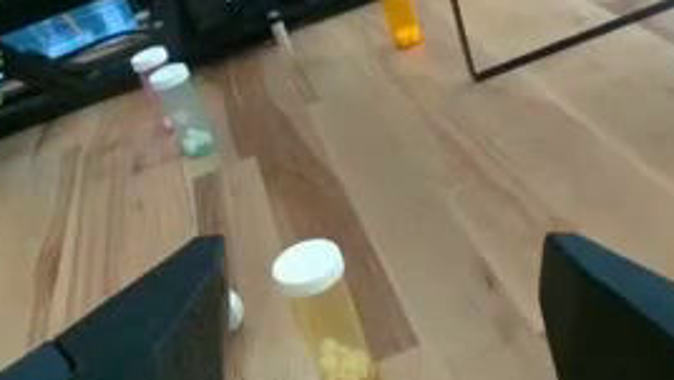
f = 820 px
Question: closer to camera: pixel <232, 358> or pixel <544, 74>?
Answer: Pixel <232, 358>

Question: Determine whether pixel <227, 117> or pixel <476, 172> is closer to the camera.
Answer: Pixel <476, 172>

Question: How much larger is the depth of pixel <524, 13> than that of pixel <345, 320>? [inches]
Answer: 11.6 in

